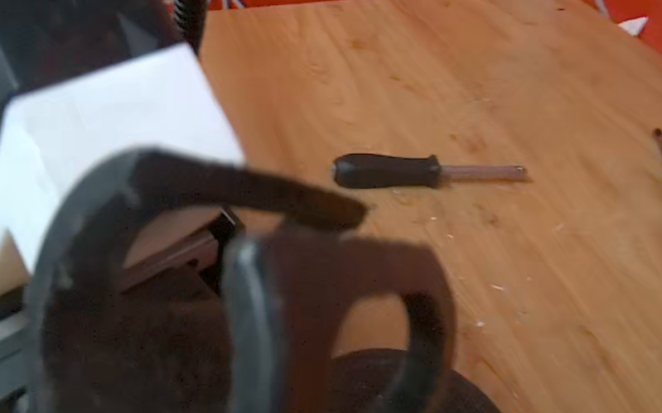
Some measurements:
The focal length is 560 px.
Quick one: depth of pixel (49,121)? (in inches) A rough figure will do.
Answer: Roughly 3 inches.
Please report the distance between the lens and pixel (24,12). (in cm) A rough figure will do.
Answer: Its depth is about 7 centimetres.
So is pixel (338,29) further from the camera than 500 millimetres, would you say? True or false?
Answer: true
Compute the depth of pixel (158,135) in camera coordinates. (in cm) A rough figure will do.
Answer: Approximately 8 centimetres.
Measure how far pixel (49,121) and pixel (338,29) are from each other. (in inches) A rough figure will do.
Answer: About 24 inches.
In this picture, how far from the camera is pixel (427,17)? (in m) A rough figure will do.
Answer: It's roughly 0.68 metres from the lens.
